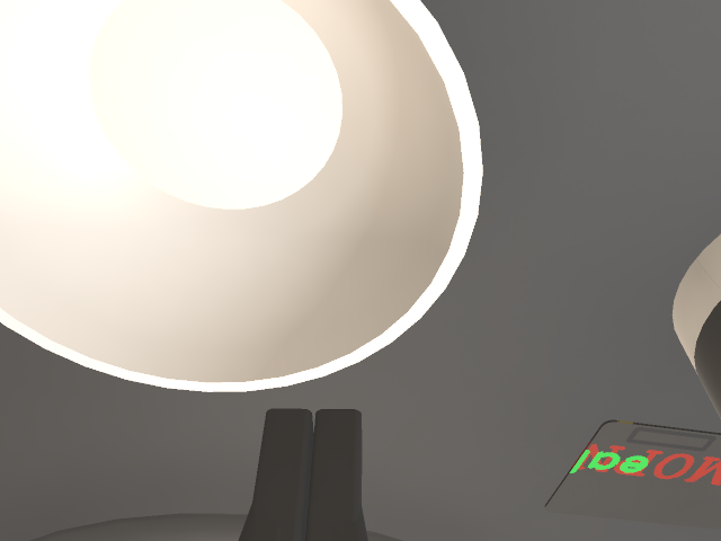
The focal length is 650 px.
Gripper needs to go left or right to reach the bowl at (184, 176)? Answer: Left.
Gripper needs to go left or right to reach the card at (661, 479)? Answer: Right.
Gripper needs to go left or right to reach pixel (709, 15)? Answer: Right.
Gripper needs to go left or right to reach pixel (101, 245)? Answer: Left.
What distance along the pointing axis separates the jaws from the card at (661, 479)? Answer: Roughly 5.3 cm ahead of the tips.
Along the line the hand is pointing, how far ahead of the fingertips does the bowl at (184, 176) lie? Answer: The bowl at (184, 176) is 4.9 cm ahead.
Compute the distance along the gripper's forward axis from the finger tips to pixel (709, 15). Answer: 5.6 cm forward.
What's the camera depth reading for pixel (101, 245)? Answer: Approximately 14.0 cm.
